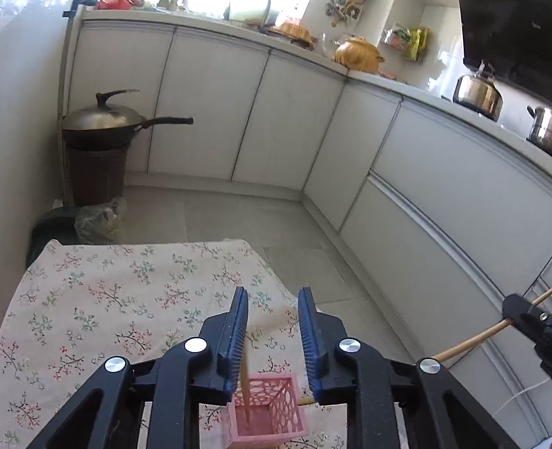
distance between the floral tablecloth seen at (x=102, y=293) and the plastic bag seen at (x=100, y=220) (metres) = 0.395
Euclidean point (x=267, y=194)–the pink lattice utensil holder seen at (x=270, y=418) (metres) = 1.197
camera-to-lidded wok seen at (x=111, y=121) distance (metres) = 0.662
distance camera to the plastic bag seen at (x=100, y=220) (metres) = 0.653
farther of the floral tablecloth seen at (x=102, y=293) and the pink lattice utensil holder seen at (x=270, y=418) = floral tablecloth
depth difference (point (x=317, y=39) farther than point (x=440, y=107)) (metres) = 0.664
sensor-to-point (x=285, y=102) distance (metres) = 1.108
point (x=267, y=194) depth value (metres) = 1.405
